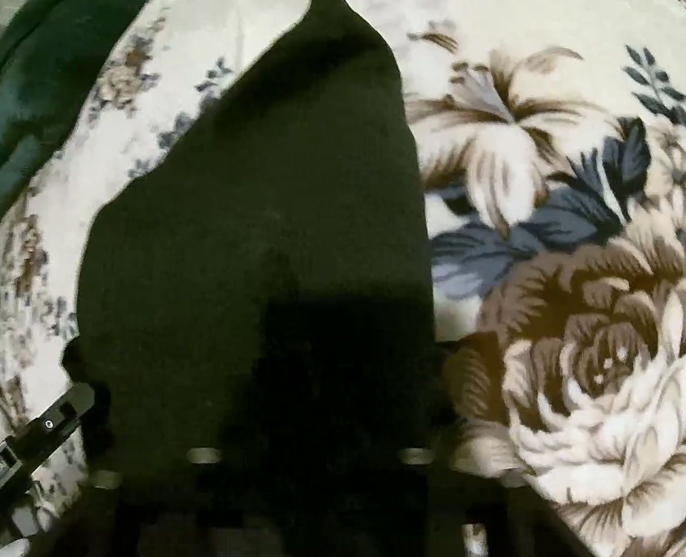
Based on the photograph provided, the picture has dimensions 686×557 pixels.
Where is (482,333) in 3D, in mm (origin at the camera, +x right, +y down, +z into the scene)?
(65, 24, 141)

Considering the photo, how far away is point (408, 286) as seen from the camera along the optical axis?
0.437ft

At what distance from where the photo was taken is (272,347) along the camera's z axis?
0.467 feet

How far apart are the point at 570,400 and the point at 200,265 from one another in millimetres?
197

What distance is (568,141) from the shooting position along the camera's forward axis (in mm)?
130

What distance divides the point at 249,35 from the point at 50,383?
1.357 feet

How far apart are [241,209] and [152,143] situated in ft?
0.570

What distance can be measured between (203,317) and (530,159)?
0.185m

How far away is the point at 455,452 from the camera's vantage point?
138mm

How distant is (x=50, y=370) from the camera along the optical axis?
24.4cm

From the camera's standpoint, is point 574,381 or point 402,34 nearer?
point 574,381

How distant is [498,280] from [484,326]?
2.2 cm

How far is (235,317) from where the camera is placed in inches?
5.92

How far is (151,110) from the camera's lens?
254 mm

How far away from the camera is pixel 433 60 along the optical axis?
163mm

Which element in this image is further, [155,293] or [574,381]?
[155,293]

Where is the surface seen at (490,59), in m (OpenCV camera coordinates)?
(0.091, -0.131, 0.149)

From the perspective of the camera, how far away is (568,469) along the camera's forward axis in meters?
0.113

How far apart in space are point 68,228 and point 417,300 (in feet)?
1.181

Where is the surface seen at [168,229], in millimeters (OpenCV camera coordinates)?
(-100, -30, 170)
